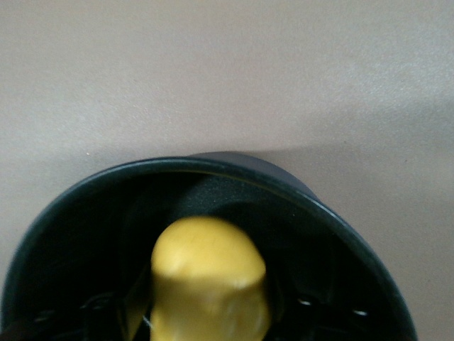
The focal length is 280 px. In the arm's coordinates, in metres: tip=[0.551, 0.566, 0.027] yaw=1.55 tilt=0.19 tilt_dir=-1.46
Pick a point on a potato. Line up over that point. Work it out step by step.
Potato: at (208, 280)
Where the gripper would land: (210, 271)
Gap right in the picture ≈ 0.009 m
Gap up in the picture ≈ 0.016 m (measured parallel to the ground, though from here the point appears below the landing spot)
Picture right, in the arm's axes = (cos(yaw), sin(yaw)) = (cos(1.55), sin(1.55)) = (0.021, 1.000)
Picture up, in the arm's axes = (-sin(yaw), cos(yaw)) = (-1.000, 0.021)
Move = gap right · picture right + gap up · picture up = 0.009 · (0.021, 1.000) + 0.016 · (-1.000, 0.021) = (-0.016, 0.009) m
Goal = tip + move = (0.551, 0.566) + (-0.016, 0.009) = (0.535, 0.575) m
Length of the move = √((-0.016)² + 0.009²) = 0.018 m
Lined up to begin with (within 0.02 m)? 0.018 < 0.02, so yes
